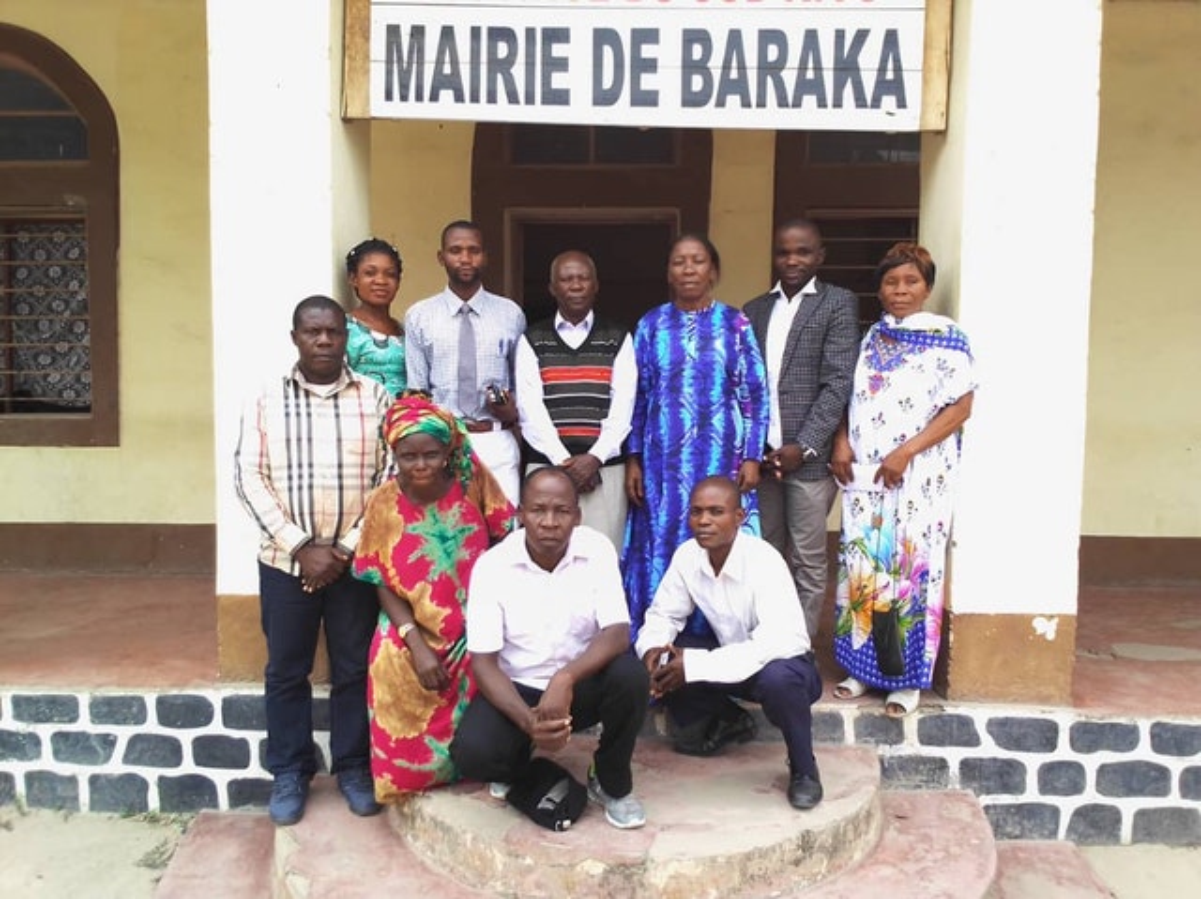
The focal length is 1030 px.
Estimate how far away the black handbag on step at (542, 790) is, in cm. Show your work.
Edges: (520, 773), (580, 819)
Real size ≈ 22.0 cm
Size in pixels = √((580 − 520)² + (819 − 773)²) = 76 px
Depth = focal length × real size ÷ size in pixels = 1030 × 22.0 ÷ 76 = 298.2 cm
